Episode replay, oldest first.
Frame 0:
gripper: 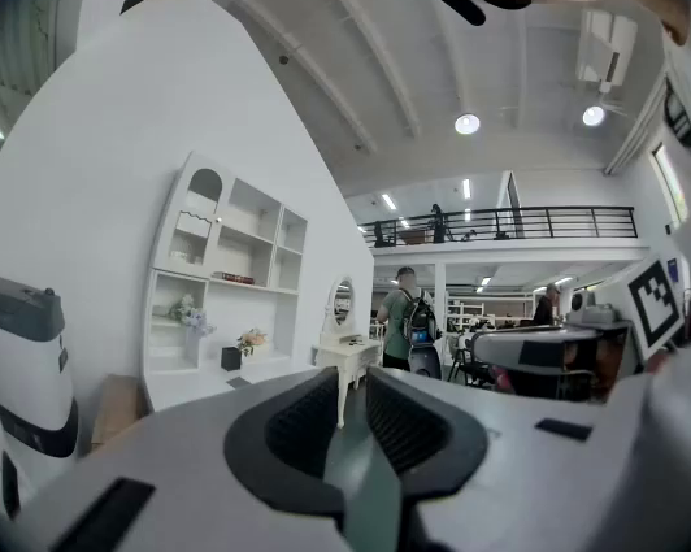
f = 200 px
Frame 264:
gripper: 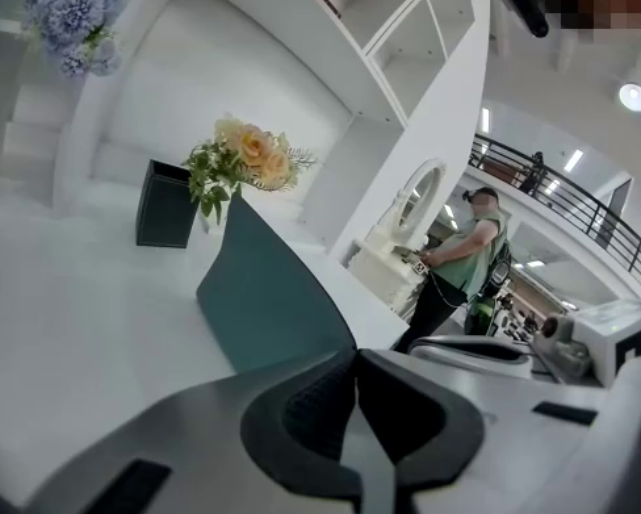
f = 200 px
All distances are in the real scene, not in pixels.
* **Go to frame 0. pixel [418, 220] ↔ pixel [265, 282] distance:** 16.6 feet
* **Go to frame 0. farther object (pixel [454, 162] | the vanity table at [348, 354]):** pixel [454, 162]
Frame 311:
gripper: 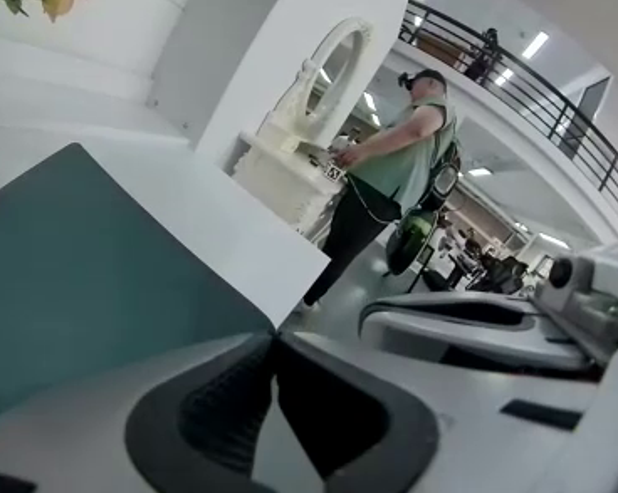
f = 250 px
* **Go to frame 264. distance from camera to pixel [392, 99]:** 1.5 feet
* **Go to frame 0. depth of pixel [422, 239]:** 16.5 feet
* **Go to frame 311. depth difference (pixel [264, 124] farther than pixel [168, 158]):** 2.3 feet
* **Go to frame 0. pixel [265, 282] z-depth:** 4.3 feet
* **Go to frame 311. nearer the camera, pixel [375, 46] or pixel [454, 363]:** pixel [454, 363]
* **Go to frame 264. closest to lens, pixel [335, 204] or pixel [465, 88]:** pixel [335, 204]
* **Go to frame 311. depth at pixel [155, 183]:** 1.0 feet
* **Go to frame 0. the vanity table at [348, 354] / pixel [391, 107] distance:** 18.4 feet
